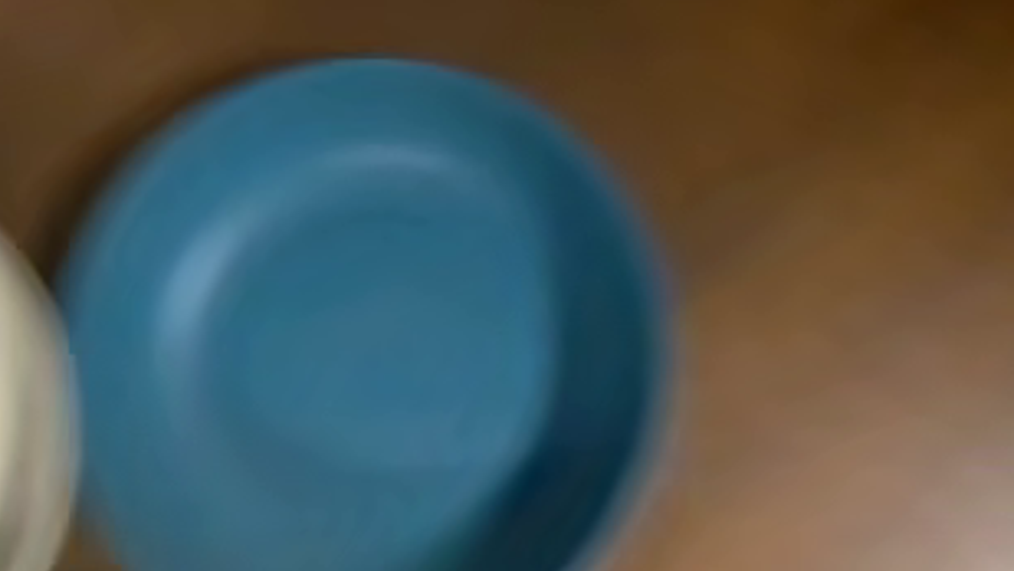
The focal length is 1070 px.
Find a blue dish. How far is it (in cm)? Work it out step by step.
Position in the image: (362, 287)
Edges: (79, 397), (665, 326)
Apparent span = √((665 - 79)² + (397 - 326)²) = 590 px
Physical span ≈ 20.6 cm
Depth = focal length × physical span / apparent span = 1070 × 20.6 / 590 = 37.4 cm
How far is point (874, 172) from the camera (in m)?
0.399
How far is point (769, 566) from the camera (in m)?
0.382
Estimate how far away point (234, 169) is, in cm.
39.3
